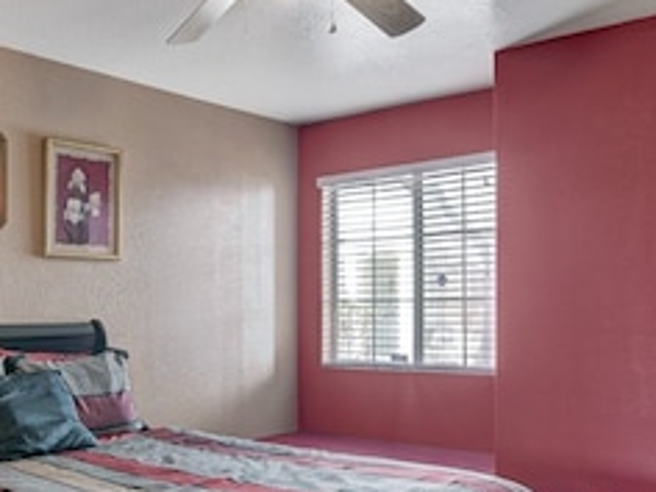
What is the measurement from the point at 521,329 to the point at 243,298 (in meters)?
1.71

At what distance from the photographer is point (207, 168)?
4678mm

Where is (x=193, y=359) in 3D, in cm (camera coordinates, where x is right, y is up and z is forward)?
(-78, -65, 445)

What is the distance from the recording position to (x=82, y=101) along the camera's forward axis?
13.1ft

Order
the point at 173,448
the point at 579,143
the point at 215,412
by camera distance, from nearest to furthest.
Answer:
the point at 173,448 < the point at 579,143 < the point at 215,412

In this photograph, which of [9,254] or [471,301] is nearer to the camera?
[9,254]

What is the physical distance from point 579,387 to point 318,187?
7.39 ft

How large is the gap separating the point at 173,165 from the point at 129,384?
132 centimetres

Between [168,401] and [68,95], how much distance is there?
1676 millimetres

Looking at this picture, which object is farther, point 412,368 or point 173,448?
point 412,368

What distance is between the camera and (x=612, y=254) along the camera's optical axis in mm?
3661

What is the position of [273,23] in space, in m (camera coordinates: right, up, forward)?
(-0.25, 0.91, 3.49)

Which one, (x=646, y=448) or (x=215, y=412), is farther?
(x=215, y=412)

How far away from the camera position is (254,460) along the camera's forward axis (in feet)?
9.51

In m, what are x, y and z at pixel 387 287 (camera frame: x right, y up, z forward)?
(0.34, -0.28, 5.03)

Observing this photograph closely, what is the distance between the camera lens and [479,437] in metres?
4.54

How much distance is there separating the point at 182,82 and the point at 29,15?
43.9 inches

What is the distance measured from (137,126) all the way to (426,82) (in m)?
1.56

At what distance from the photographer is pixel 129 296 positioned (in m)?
4.13

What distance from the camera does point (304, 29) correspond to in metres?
3.57

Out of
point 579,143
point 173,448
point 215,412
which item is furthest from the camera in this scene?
point 215,412

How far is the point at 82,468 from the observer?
8.73 ft

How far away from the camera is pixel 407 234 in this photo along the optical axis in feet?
16.4
